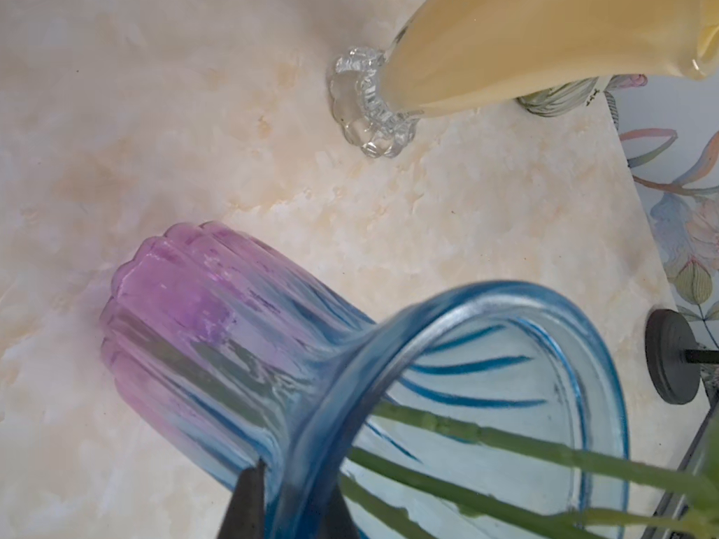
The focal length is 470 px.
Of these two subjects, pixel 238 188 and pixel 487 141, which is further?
pixel 487 141

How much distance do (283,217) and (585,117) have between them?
48.2cm

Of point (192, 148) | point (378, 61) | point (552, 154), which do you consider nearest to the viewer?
point (192, 148)

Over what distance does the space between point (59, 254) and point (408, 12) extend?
0.369 meters

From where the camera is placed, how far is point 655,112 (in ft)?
2.413

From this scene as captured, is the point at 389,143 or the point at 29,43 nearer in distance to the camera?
the point at 29,43

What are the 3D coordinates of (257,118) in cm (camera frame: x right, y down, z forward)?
(-7.5, -10.3, 32.7)

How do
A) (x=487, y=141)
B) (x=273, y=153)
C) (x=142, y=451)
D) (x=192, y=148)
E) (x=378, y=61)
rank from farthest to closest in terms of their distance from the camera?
1. (x=487, y=141)
2. (x=378, y=61)
3. (x=273, y=153)
4. (x=192, y=148)
5. (x=142, y=451)

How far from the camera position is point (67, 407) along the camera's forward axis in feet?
0.777

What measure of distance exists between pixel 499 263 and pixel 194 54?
33.9cm

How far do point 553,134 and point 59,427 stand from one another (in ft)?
1.867

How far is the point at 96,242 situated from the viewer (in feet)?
0.823

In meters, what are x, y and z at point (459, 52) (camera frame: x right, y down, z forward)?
(0.059, -0.124, 0.288)

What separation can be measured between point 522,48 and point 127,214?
0.239 m

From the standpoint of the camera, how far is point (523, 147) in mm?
542

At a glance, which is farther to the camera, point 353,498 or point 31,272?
point 31,272

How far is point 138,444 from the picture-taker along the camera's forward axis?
0.851ft

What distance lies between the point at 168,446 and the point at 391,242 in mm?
223

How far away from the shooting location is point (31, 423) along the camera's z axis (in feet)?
0.741

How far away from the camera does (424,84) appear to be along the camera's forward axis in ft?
1.053

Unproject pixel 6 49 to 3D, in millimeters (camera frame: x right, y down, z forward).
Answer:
(-195, -114, 227)

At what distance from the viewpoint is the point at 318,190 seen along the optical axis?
357 mm

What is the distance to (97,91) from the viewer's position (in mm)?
256
